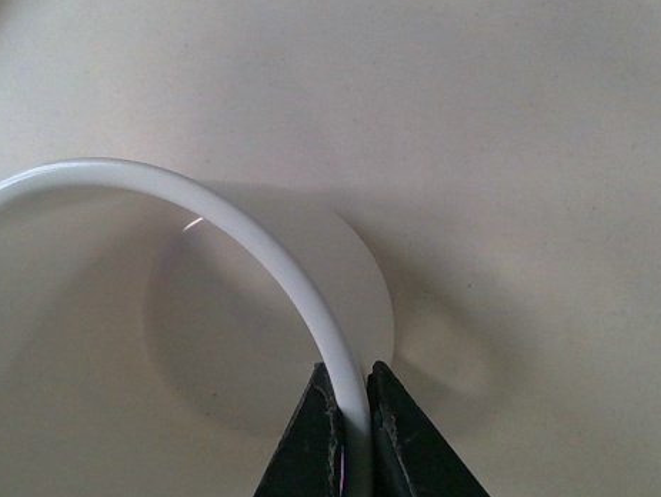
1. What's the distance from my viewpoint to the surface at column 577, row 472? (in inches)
6.6 in.
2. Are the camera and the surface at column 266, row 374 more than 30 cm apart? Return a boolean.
False
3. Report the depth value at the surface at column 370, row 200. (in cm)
17.3 cm.
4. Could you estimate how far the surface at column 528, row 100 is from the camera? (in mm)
167 mm.
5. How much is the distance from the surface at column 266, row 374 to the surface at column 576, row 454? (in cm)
9.5 cm.
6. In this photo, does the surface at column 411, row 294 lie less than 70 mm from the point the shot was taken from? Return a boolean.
False
